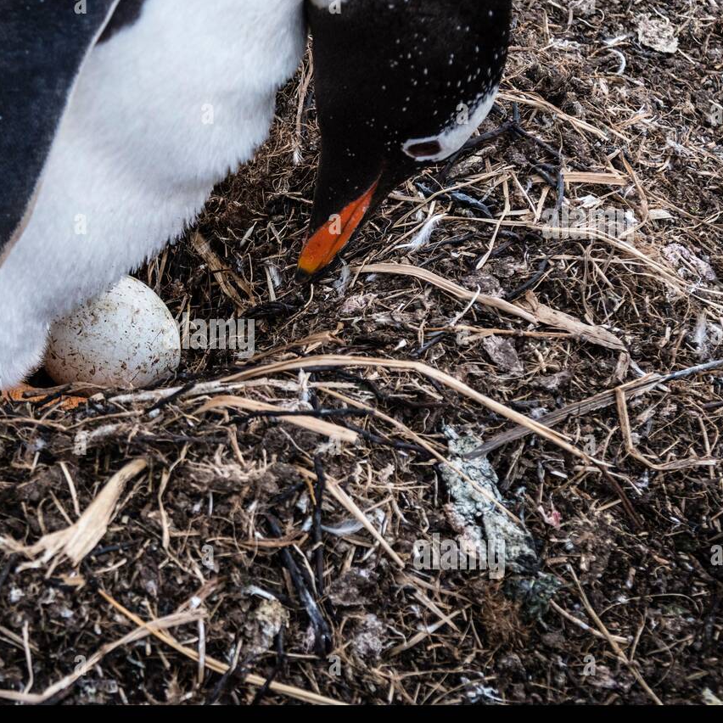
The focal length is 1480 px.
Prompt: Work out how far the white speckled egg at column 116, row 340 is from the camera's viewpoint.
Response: That's 67.8 cm.

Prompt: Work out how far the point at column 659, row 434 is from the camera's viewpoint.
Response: That's 63.6 cm.

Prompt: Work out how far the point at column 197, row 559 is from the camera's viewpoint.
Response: That's 56.1 cm.

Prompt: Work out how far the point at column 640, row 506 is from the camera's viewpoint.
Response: That's 61.4 cm.

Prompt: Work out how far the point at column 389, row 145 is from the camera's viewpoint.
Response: That's 64.1 cm.

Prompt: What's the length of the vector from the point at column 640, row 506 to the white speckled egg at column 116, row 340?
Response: approx 24.1 cm

